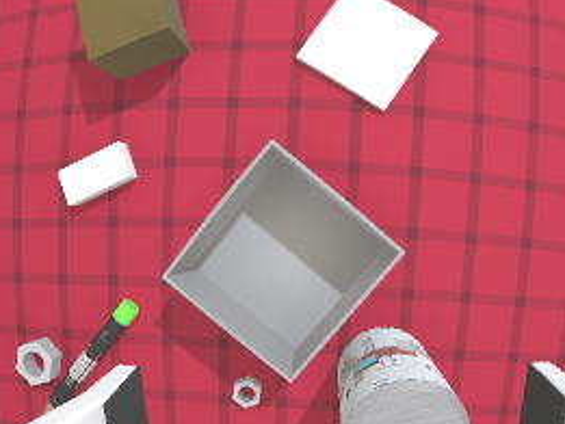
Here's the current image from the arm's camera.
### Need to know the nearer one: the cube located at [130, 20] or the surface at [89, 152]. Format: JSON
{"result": "cube located at [130, 20]"}

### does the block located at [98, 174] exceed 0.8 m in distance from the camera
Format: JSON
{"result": false}

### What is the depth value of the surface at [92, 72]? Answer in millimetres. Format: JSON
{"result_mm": 363}

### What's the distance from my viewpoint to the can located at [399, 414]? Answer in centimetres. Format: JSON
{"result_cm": 22.4}

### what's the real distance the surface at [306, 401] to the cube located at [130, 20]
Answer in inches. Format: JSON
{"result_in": 11.4}

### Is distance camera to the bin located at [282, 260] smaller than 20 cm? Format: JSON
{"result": false}

